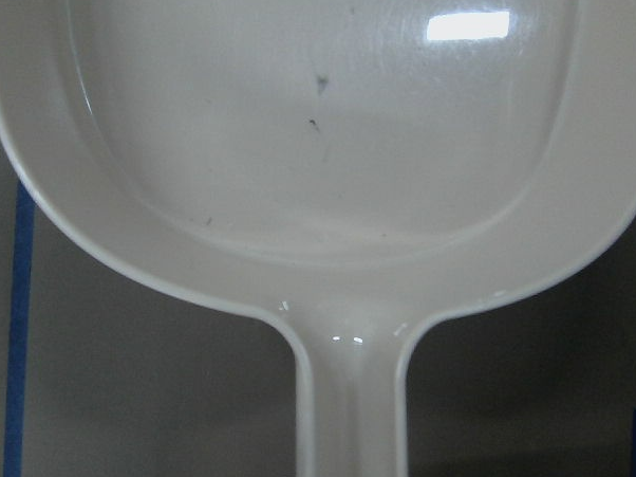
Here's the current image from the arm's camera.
Question: Say the depth of the surface at column 426, row 462. Roughly is fine. Answer in a sentence.
Answer: The estimated depth of the surface at column 426, row 462 from the camera is 309 mm.

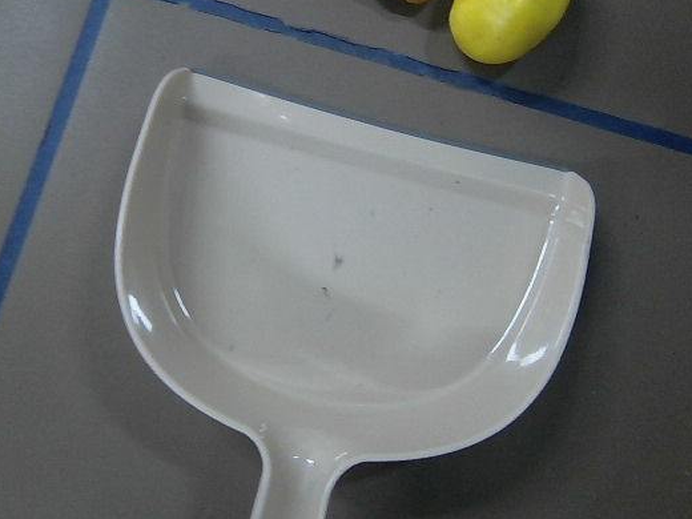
Question: Say the depth of the surface at column 663, row 232. Roughly is fine. Answer in a sentence.
Answer: The estimated depth of the surface at column 663, row 232 from the camera is 354 mm.

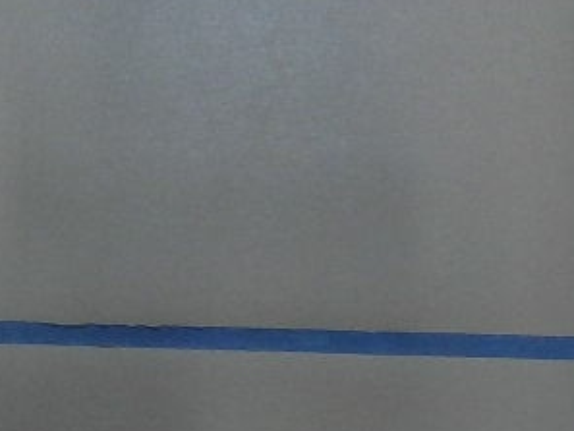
Question: Say the depth of the surface at column 542, row 275. Roughly is fine. Answer in a sentence.
Answer: The estimated depth of the surface at column 542, row 275 from the camera is 389 mm.

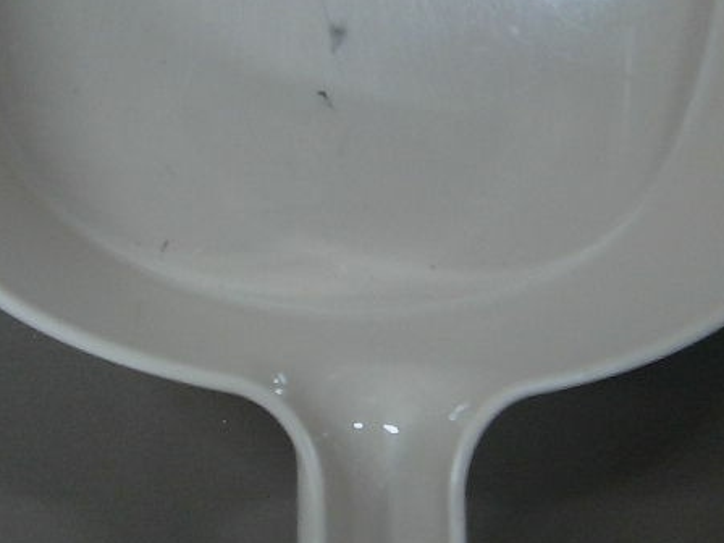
Question: Say the depth of the surface at column 110, row 370. Roughly is fine. Answer in a sentence.
Answer: The estimated depth of the surface at column 110, row 370 from the camera is 211 mm.

